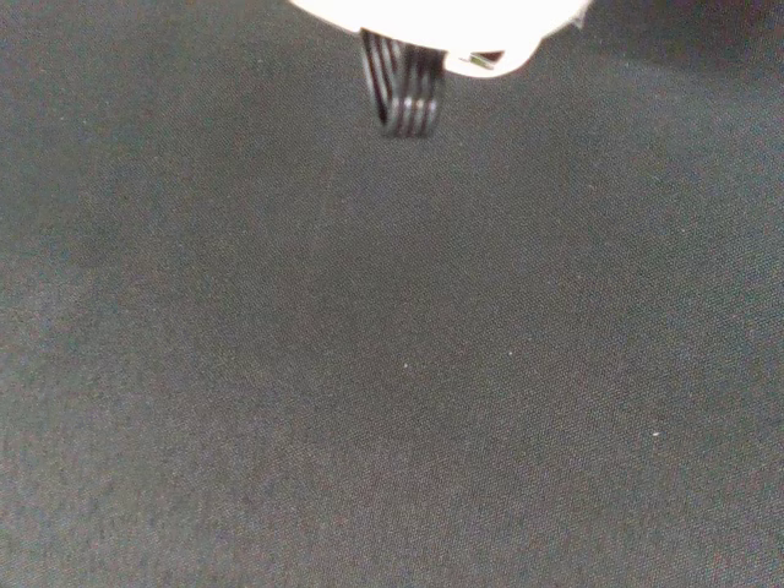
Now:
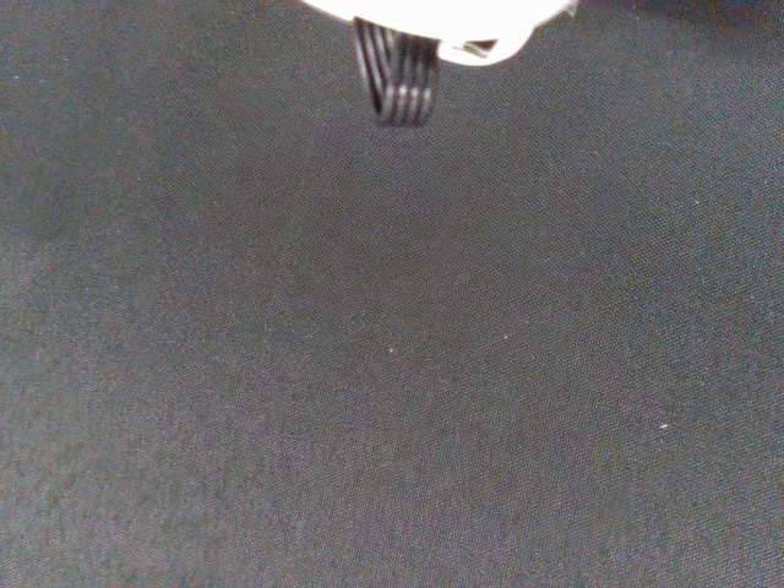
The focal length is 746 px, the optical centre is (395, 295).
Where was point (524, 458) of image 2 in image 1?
[528, 464]
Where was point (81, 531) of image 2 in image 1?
[120, 534]
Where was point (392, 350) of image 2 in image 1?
[406, 366]
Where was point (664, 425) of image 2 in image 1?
[656, 433]
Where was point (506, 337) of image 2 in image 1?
[511, 353]
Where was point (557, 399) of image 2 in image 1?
[558, 410]
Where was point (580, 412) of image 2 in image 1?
[578, 421]
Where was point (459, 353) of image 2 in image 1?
[468, 368]
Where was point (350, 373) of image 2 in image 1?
[368, 386]
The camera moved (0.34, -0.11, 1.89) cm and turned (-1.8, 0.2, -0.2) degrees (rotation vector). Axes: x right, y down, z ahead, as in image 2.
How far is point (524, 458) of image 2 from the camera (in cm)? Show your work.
Match in image 1: (528, 464)
Lens distortion: small
With the camera's turn undone = (528, 464) rotated by (1.8, -0.2, 0.2) degrees = (524, 440)
Disparity in y = 440 − 458 = -18 px
Pixels from centre = 440 − 295 = 145 px
Depth = (focal length × move down − pixels from centre × move ahead) ÷ disparity = (746 × (-0.11) − 145 × 1.89) ÷ (-18) = (-82.06 − 274.05) ÷ (-18) = -356.11 ÷ (-18) = 19.8 cm
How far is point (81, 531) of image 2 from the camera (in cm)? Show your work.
Match in image 1: (120, 534)
Lens distortion: small
With the camera's turn undone = (120, 534) rotated by (1.8, -0.2, 0.2) degrees = (119, 508)
Disparity in x = 119 − 81 = 38 px
Pixels from centre = 119 − 395 = -276 px
Depth = (focal length × move right − pixels from centre × move ahead) ÷ disparity = (746 × 0.34 − (-276) × 1.89) ÷ 38 = (253.64 − (-521.64)) ÷ 38 = 775.28 ÷ 38 = 20.4 cm
